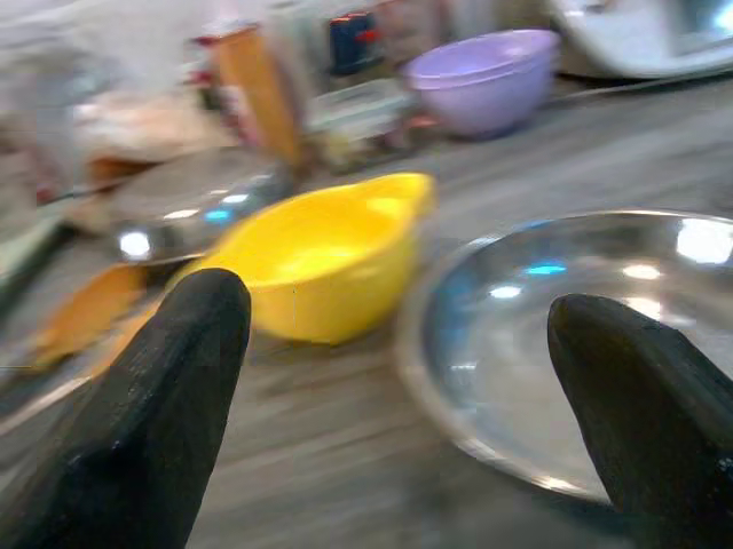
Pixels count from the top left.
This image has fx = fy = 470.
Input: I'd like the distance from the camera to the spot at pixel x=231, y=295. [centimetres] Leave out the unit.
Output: 8.9
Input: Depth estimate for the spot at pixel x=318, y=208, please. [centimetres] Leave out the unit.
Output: 27.8
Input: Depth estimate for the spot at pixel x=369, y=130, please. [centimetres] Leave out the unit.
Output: 44.3
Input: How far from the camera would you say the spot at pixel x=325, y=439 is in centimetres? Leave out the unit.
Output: 19.5
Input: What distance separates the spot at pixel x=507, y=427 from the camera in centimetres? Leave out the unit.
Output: 16.8
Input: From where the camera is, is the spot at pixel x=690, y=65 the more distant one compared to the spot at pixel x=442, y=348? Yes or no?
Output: Yes.
